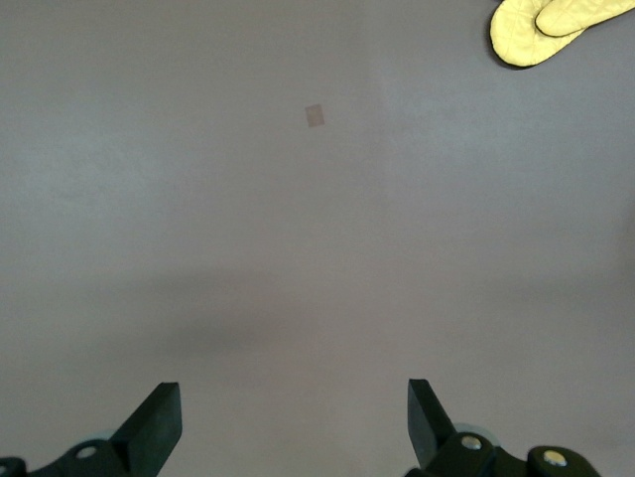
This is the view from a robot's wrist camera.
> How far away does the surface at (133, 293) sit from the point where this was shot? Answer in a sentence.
The estimated depth of the surface at (133, 293) from the camera is 599 mm.
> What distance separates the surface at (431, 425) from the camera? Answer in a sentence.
The distance from the camera to the surface at (431, 425) comes out to 115 mm.
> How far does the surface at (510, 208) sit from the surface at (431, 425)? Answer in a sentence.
The distance separating the surface at (431, 425) and the surface at (510, 208) is roughly 532 mm.
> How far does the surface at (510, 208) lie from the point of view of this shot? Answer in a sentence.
The surface at (510, 208) has a depth from the camera of 572 mm.
